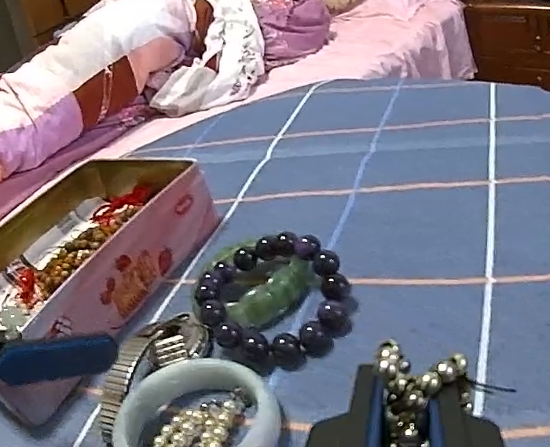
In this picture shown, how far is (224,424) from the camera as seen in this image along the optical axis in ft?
0.63

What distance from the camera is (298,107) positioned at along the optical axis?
0.47 meters

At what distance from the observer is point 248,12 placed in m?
1.24

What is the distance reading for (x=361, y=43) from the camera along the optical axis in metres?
1.29

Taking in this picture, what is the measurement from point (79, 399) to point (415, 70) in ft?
4.00

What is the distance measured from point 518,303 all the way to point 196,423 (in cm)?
15.6

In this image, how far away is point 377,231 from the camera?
282mm

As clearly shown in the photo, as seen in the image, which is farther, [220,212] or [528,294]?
[220,212]

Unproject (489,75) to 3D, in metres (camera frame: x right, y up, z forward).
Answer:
(0.752, 0.554, 1.571)

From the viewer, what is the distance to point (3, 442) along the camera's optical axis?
0.22 m

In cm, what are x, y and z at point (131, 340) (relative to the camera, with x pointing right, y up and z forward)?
(-7.6, -5.7, 23.6)

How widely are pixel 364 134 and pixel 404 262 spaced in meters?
0.17

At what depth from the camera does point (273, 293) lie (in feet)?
0.81

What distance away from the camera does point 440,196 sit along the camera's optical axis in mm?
291

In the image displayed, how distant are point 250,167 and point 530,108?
0.782 ft

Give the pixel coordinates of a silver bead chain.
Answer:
(408, 429)

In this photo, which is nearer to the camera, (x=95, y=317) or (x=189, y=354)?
(x=189, y=354)

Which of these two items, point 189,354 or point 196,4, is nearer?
point 189,354
